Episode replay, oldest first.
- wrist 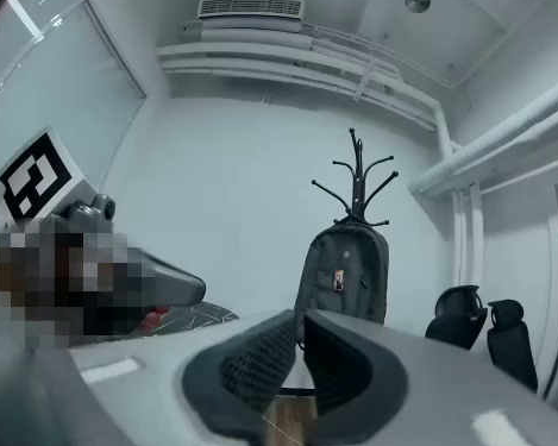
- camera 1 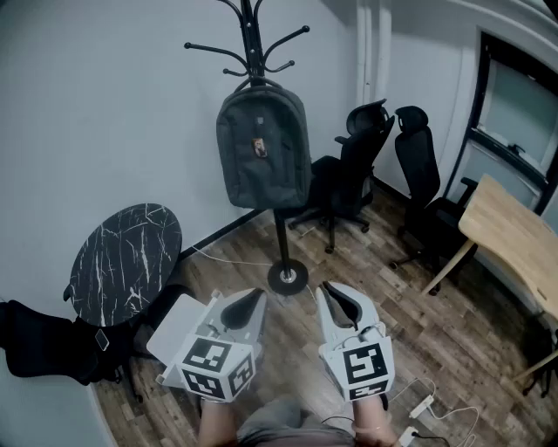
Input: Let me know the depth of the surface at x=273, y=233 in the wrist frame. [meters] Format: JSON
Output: {"value_m": 1.4}
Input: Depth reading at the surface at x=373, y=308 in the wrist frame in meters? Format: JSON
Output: {"value_m": 0.5}
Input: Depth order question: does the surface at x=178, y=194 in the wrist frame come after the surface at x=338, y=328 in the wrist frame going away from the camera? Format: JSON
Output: {"value": true}
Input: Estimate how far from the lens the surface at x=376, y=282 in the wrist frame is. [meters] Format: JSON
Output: {"value_m": 0.5}
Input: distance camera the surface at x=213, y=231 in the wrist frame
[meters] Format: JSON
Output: {"value_m": 1.4}
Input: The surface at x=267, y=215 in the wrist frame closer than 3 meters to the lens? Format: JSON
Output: {"value": true}
